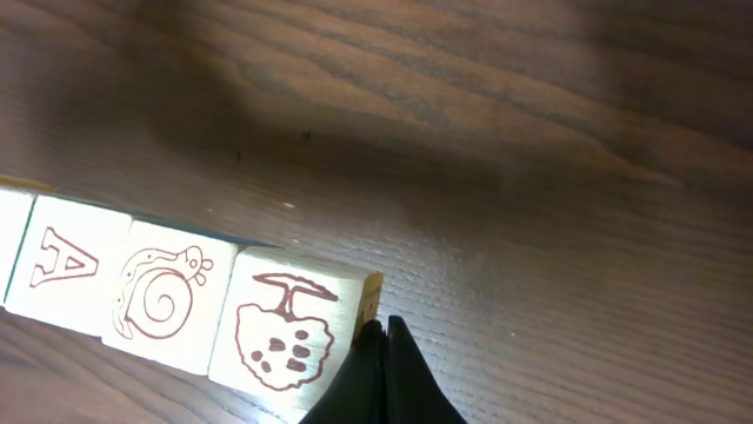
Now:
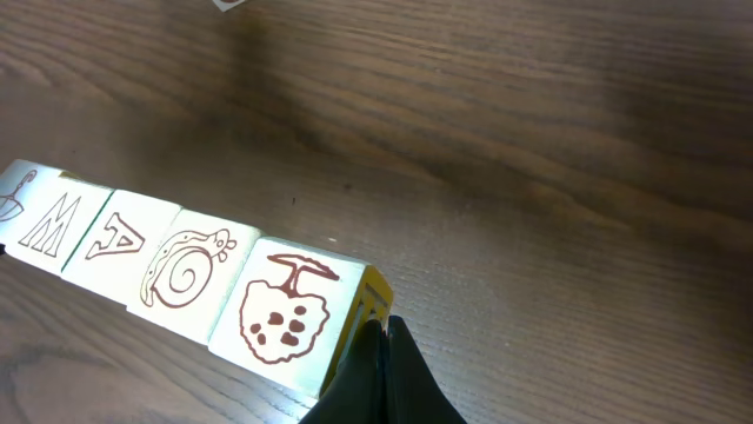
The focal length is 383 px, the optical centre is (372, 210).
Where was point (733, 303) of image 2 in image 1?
out of view
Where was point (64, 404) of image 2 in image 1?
out of view
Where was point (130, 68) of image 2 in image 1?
out of view
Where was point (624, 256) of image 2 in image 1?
[668, 220]
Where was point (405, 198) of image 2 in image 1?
[381, 149]
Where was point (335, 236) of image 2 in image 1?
[292, 200]
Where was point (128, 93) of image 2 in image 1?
[18, 18]
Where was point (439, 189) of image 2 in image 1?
[425, 135]
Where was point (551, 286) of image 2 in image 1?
[571, 261]
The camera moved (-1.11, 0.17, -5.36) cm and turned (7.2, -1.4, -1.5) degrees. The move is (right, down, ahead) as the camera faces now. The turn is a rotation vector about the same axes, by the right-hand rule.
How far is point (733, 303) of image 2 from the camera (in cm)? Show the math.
Match in image 1: out of view, so can't triangulate
Depth ≈ 18.6 cm
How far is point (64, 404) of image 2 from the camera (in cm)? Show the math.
Match in image 1: out of view, so can't triangulate
Depth ≈ 26.2 cm
